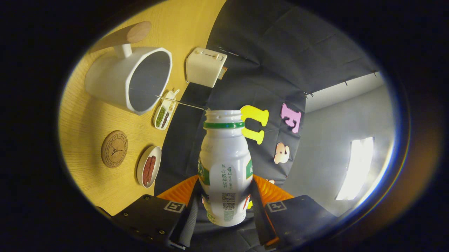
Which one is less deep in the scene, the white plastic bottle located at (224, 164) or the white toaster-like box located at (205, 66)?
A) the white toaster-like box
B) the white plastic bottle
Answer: B
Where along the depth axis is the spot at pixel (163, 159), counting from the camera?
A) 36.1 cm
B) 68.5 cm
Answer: B
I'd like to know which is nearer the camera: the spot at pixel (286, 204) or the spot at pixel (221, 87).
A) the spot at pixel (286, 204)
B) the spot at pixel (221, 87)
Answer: A
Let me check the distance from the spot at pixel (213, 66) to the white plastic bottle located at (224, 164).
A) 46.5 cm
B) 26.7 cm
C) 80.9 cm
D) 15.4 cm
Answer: A
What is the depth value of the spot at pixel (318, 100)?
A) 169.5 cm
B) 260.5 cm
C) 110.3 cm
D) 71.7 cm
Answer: A
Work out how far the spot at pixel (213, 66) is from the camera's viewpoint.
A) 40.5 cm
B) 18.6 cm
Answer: A
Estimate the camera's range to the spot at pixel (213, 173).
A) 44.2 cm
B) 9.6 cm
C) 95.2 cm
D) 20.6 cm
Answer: B
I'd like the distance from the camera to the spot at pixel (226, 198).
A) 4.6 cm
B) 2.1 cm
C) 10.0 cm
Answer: C
